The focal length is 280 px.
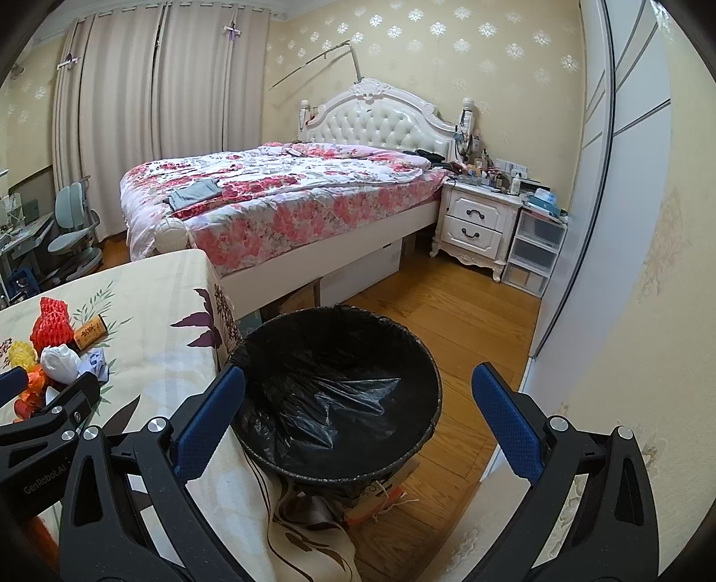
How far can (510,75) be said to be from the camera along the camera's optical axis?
1.343 metres

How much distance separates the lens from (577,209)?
1063 mm

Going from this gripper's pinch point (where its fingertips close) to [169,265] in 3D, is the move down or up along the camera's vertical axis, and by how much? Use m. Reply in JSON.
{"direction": "up", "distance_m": 0.076}

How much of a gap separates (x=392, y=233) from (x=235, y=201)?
883mm

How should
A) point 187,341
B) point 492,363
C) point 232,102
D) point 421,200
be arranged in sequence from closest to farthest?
1. point 187,341
2. point 492,363
3. point 421,200
4. point 232,102

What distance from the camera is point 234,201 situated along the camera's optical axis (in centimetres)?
74.2

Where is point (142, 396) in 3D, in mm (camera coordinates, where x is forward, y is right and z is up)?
(180, -198, -98)

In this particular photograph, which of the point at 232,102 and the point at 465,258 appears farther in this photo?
the point at 232,102

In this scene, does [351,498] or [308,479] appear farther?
[351,498]

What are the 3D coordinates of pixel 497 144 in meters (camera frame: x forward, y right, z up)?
(1.663, 1.030, 1.075)

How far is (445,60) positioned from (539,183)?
4.054ft

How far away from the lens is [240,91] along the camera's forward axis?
2.341m

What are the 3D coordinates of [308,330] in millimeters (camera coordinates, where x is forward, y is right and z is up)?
(424, -78, -64)

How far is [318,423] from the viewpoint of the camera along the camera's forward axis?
1.208 feet

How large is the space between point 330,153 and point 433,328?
4.309 ft

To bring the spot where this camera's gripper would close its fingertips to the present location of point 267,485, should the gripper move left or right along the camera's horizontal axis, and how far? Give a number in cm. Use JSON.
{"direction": "left", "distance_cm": 8.3}

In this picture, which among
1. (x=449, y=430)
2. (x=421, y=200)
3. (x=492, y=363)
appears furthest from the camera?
(x=421, y=200)

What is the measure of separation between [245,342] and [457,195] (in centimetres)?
162.6

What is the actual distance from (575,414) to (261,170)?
1.307 metres

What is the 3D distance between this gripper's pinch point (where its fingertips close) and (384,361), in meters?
0.299

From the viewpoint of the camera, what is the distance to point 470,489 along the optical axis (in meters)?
0.617

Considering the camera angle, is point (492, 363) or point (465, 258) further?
point (465, 258)

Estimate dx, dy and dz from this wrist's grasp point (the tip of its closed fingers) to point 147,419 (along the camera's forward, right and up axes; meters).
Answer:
(0.034, -0.181, -0.074)

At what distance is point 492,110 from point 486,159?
40.8 cm

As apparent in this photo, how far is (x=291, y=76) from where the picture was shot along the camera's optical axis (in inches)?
98.66

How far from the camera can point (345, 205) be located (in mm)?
1055

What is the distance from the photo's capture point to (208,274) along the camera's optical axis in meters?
0.380
